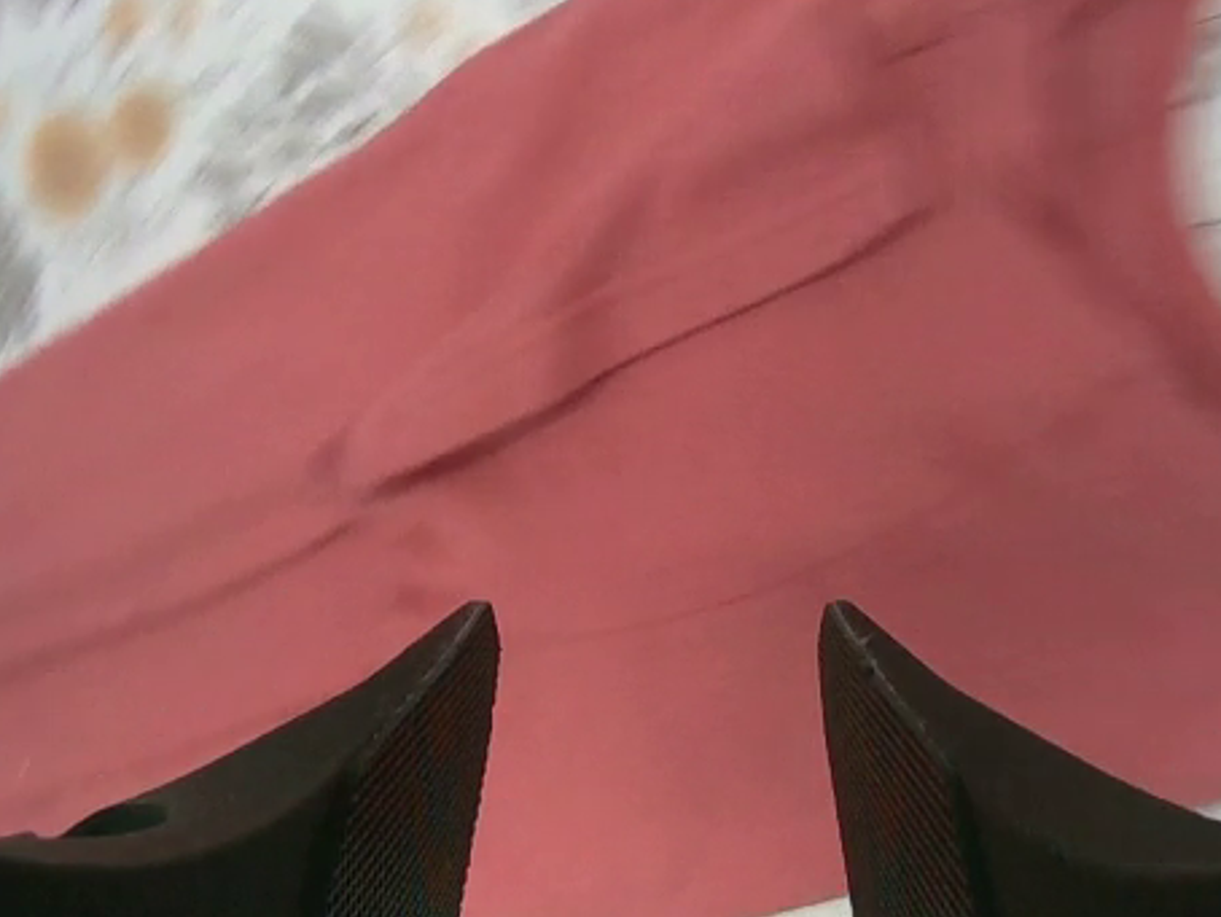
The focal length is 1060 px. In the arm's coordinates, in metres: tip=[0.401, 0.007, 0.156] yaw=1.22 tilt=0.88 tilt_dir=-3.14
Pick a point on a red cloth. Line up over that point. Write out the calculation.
Red cloth: at (767, 294)
Going straight down, the gripper lands at: (873, 527)
Gap right in the image ≈ -0.029 m
Gap up in the image ≈ 0.063 m
Image right, in the arm's axes = (cos(yaw), sin(yaw)) = (cos(1.22), sin(1.22)) = (0.344, 0.939)
Image up, in the arm's axes = (-sin(yaw), cos(yaw)) = (-0.939, 0.344)
Move = gap right * image right + gap up * image up = -0.029 * (0.344, 0.939) + 0.063 * (-0.939, 0.344) = (-0.069, -0.006) m
Goal = tip + move = (0.401, 0.007) + (-0.069, -0.006) = (0.332, 0.001) m
Distance to move = sqrt((-0.069)^2 + (-0.006)^2) = 0.069 m
Lined up before moving (within 0.02 m)? 0.069 >= 0.02, so no
